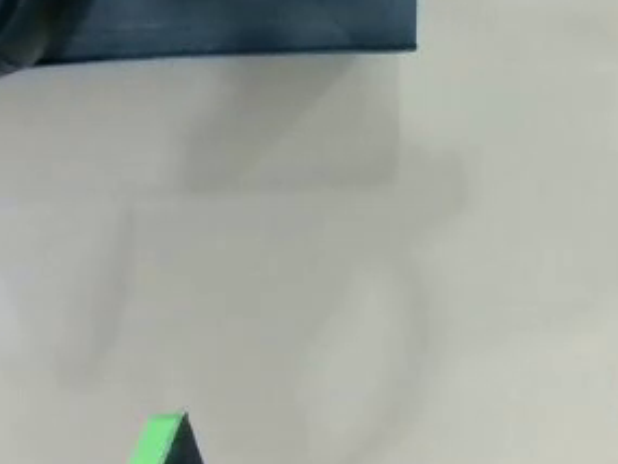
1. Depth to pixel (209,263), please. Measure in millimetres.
384 millimetres
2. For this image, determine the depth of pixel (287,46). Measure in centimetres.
30.7 centimetres
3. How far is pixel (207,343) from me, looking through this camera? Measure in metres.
0.391 metres
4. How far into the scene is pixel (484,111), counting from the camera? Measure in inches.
15.0 inches
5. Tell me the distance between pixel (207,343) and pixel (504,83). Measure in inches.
7.8 inches
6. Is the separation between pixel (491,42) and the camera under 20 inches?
yes
